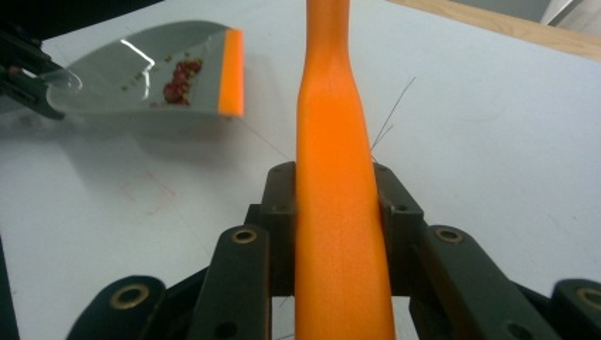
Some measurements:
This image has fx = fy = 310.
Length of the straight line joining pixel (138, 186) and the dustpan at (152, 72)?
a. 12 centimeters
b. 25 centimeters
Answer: a
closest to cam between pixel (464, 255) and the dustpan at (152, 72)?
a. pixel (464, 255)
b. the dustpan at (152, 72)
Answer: a
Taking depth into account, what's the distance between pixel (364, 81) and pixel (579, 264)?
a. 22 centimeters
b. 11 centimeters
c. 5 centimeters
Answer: a
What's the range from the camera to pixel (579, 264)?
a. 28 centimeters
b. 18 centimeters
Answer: b
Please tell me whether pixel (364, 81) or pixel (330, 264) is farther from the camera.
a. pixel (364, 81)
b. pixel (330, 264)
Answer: a
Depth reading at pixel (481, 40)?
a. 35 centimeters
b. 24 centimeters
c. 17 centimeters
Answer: a
